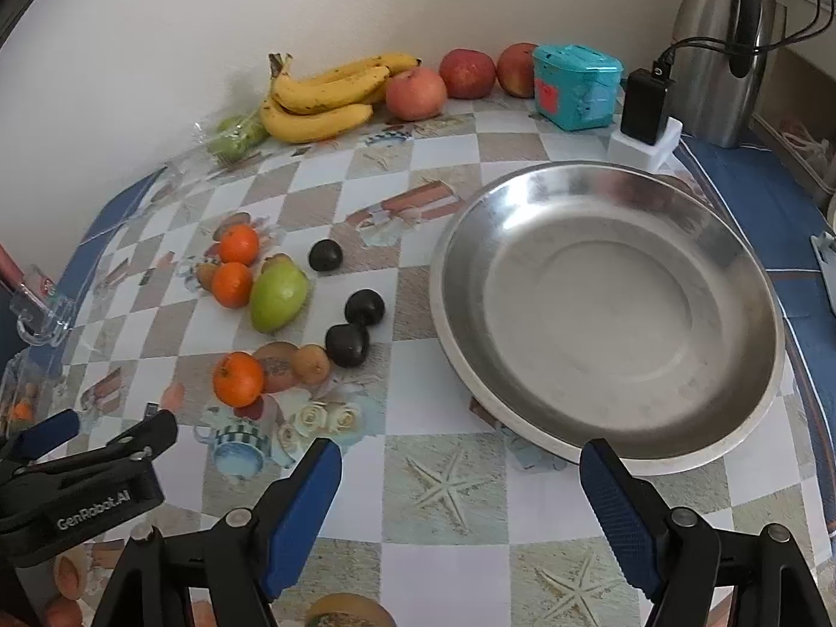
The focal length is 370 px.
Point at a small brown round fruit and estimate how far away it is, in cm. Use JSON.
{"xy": [311, 365], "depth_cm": 20.5}
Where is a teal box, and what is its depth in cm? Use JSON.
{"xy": [577, 79], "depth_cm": 27.4}
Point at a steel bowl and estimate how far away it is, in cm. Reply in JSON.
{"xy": [594, 303], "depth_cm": 22.8}
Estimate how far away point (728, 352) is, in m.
0.195
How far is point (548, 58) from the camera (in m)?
0.276
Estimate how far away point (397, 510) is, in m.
0.179
